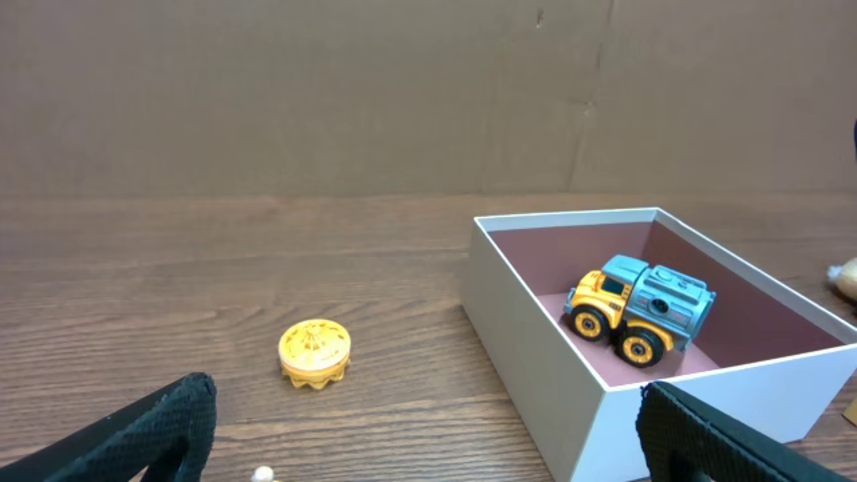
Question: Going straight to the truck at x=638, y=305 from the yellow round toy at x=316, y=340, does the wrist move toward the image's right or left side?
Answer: right

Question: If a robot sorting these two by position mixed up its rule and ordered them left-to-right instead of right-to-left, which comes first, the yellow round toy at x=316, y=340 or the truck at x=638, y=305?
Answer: the yellow round toy

